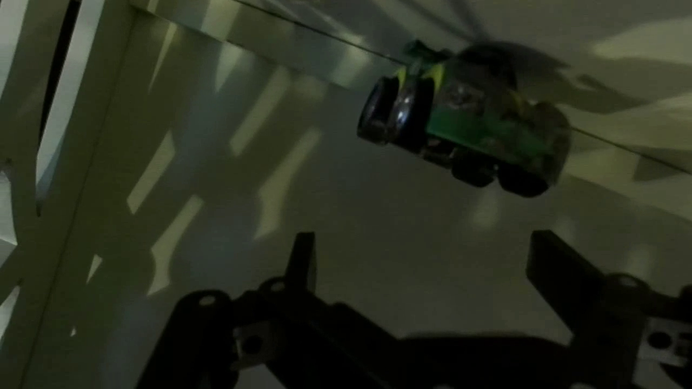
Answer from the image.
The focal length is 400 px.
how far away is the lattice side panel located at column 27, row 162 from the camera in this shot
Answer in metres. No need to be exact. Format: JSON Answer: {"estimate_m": 0.20}
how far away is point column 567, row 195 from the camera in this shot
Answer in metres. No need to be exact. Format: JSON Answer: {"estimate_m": 0.23}
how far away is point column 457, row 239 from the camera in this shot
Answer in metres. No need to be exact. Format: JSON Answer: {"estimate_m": 0.24}
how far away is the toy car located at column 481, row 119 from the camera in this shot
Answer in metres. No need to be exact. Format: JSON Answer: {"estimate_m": 0.13}
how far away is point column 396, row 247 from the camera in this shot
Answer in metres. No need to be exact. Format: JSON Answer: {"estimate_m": 0.24}
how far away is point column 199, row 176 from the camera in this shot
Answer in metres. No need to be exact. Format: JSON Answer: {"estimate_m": 0.24}
